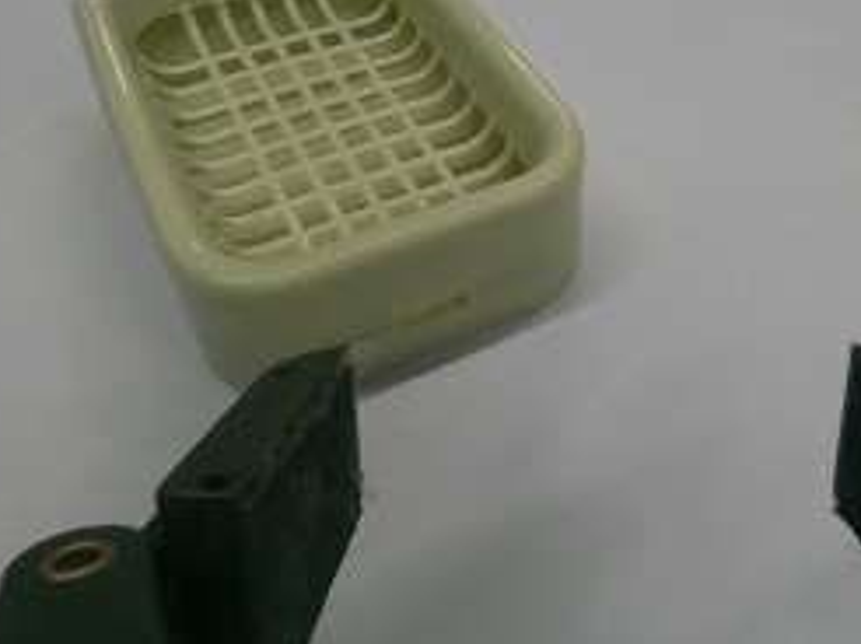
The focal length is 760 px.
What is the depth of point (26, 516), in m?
0.136
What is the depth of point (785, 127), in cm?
20.8
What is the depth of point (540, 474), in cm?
14.6
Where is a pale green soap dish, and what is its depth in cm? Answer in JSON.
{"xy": [351, 138], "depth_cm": 17.9}
